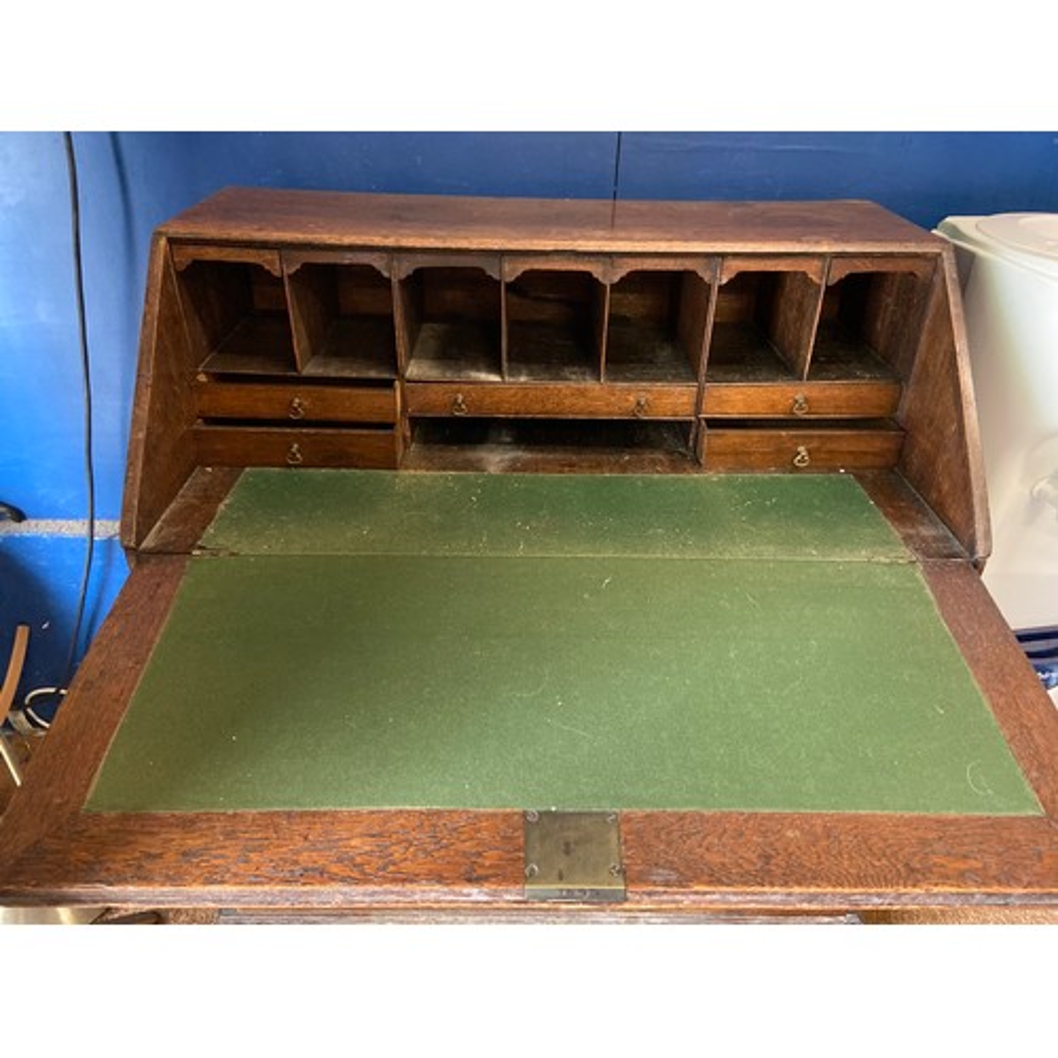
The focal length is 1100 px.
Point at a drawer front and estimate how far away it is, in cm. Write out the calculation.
Position in the image: (551, 400)
Edge pixels: (405, 398), (695, 400)
Apparent size = √((695 - 405)² + (400 - 398)²) = 290 px
Actual size ≈ 29.8 cm
Depth = focal length · actual size / apparent size = 1100 · 29.8 / 290 = 113.0 cm
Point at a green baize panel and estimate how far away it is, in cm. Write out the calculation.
Position in the image: (566, 665)
Edge pixels: (147, 671), (965, 671)
Apparent size = 965 - 147 = 818 px
Actual size ≈ 67.2 cm
Depth = focal length · actual size / apparent size = 1100 · 67.2 / 818 = 90.4 cm
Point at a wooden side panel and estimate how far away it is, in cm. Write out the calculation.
Position in the image: (946, 422)
Edge pixels: (944, 250), (974, 559)
Apparent size = √((974 - 944)² + (559 - 250)²) = 310 px
Actual size ≈ 30.4 cm
Depth = focal length · actual size / apparent size = 1100 · 30.4 / 310 = 107.9 cm
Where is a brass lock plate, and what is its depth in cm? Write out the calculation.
Position in the image: (574, 858)
Edge pixels: (525, 843), (623, 872)
Apparent size = √((623 - 525)² + (872 - 843)²) = 102 px
Actual size ≈ 7.3 cm
Depth = focal length · actual size / apparent size = 1100 · 7.3 / 102 = 78.7 cm
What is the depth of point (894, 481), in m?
1.147
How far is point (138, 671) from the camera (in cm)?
90.6
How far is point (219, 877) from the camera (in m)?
0.776
